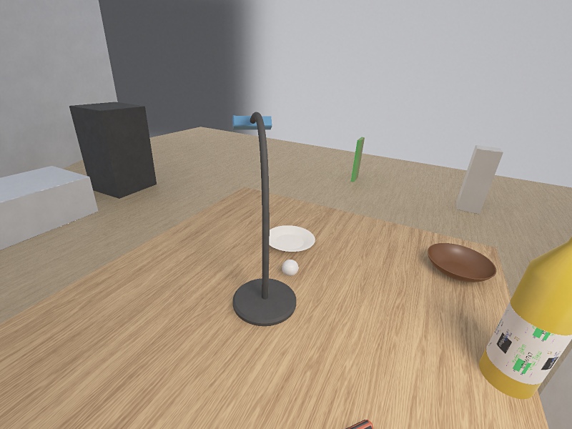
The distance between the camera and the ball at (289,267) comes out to 29.9 inches.
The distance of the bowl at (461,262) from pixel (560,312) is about 17.9 inches.
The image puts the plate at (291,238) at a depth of 37.3 inches.
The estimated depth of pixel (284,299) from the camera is 26.8 inches.
